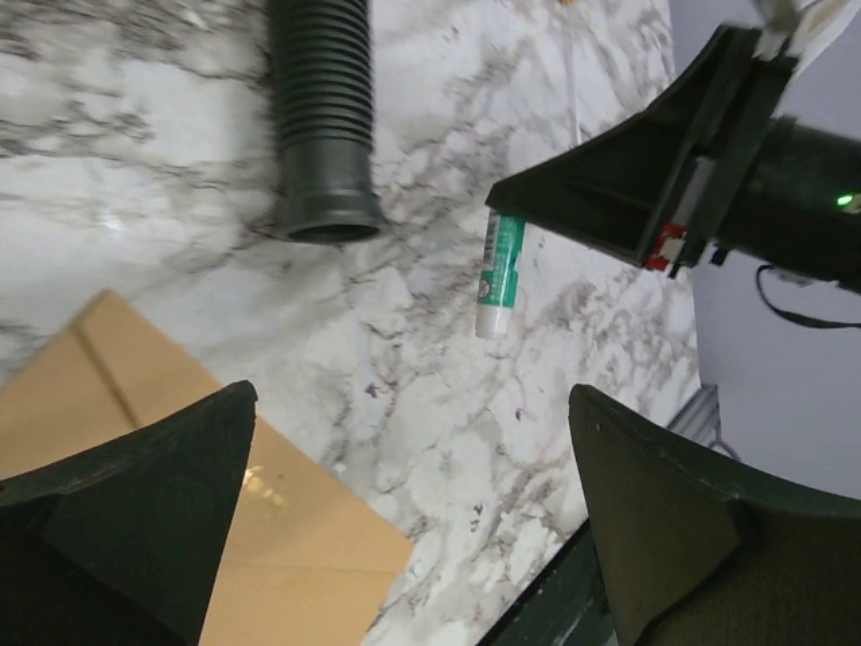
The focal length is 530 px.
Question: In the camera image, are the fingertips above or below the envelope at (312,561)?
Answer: In the camera image, the fingertips are above the envelope at (312,561).

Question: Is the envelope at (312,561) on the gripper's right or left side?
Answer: That's left.

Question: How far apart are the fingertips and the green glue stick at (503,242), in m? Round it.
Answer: The green glue stick at (503,242) is 0.13 m away.

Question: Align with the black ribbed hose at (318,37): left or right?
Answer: Left, judging by the image.

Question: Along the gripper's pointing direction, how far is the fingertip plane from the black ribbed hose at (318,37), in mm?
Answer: Roughly 158 mm.

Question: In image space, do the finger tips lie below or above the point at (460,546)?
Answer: The finger tips appear above the point at (460,546) in the 2D image.

